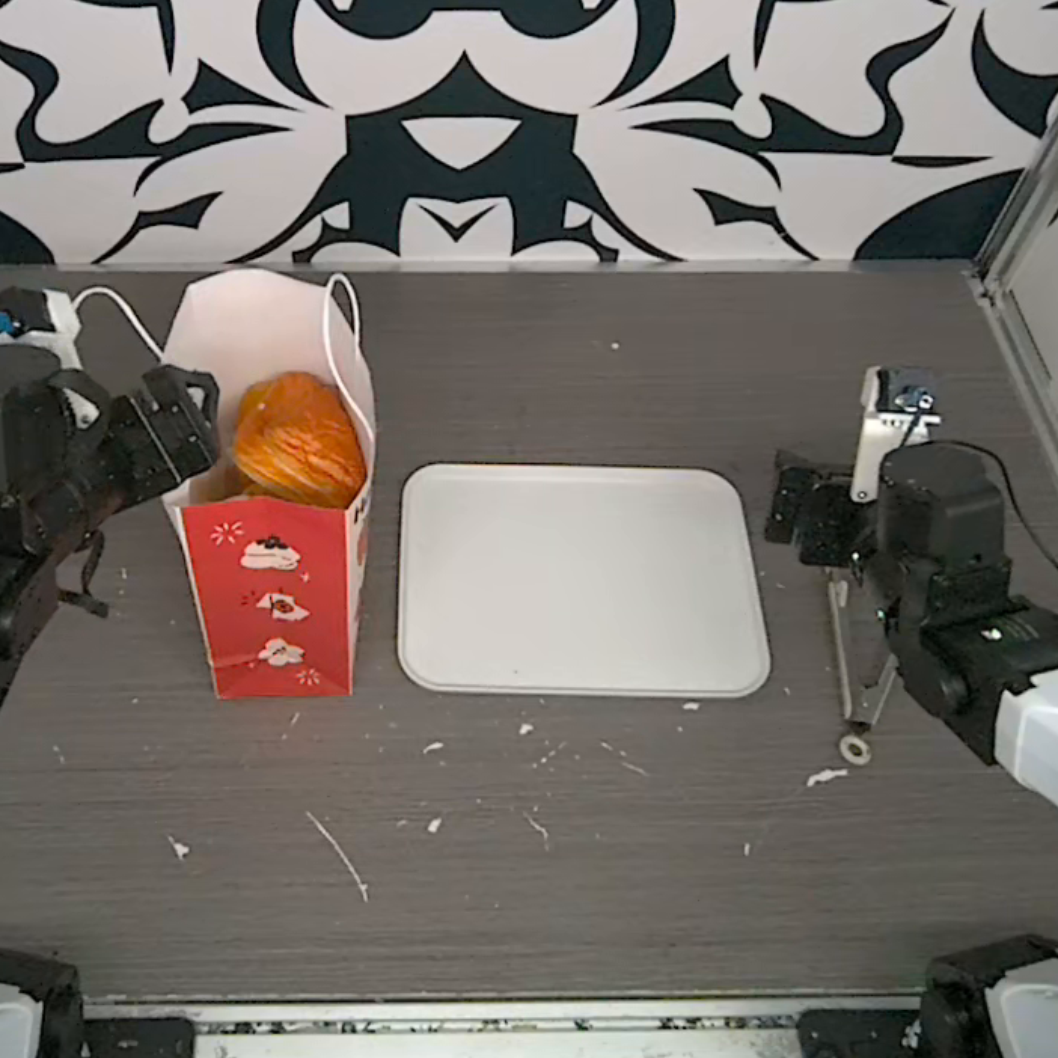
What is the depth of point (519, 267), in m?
1.280
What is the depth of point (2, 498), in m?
0.555
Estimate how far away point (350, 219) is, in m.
1.228
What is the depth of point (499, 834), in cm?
86.1
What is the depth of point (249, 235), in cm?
124.8
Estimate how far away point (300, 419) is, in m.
0.868
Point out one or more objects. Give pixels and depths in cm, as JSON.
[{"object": "white plastic tray", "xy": [514, 579], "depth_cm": 98.5}]
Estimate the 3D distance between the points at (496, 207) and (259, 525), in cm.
57.9
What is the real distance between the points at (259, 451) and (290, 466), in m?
0.027
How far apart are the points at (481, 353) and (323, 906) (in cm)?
60.6
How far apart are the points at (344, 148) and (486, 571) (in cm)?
45.8
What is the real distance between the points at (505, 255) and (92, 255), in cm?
45.8
